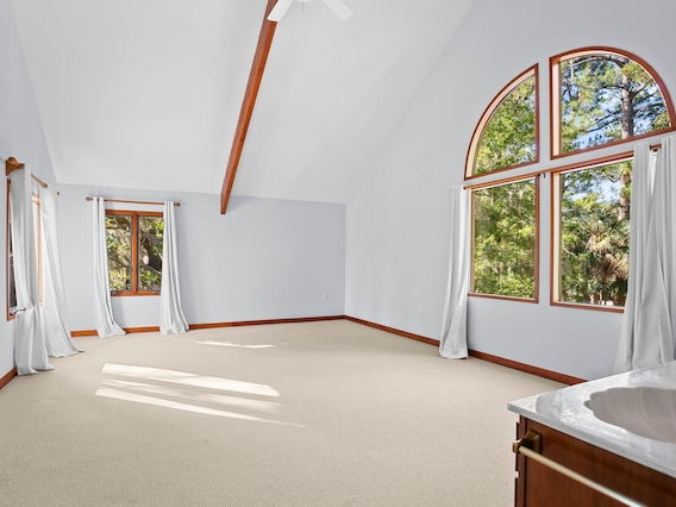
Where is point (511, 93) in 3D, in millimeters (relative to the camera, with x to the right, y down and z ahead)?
(1950, -1805, 4976)

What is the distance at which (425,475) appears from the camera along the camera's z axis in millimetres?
2421

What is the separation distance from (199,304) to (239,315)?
0.71m

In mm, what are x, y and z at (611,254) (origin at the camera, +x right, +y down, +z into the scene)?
(2463, 4, 3997)

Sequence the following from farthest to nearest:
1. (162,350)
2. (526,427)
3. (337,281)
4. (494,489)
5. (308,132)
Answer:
(337,281) > (308,132) > (162,350) > (494,489) > (526,427)

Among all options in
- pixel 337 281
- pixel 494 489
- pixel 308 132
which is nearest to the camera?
pixel 494 489

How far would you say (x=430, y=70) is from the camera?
19.7 feet

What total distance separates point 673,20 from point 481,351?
355 centimetres

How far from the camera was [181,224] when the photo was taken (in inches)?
274

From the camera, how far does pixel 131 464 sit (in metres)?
2.49

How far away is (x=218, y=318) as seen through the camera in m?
7.22

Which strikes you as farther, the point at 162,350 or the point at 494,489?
the point at 162,350

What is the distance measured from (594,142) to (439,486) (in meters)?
3.41

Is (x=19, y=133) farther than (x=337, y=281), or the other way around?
(x=337, y=281)

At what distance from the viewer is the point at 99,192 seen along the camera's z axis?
21.2 feet

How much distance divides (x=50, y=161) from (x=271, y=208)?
331cm

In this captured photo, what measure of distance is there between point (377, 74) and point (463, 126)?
1422mm

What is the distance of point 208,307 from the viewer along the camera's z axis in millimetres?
7151

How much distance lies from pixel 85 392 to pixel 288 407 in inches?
73.0

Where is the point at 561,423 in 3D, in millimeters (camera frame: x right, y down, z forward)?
(517, 393, 1025)

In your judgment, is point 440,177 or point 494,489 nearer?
point 494,489

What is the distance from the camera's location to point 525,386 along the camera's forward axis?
4064mm

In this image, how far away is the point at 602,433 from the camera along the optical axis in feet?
3.17
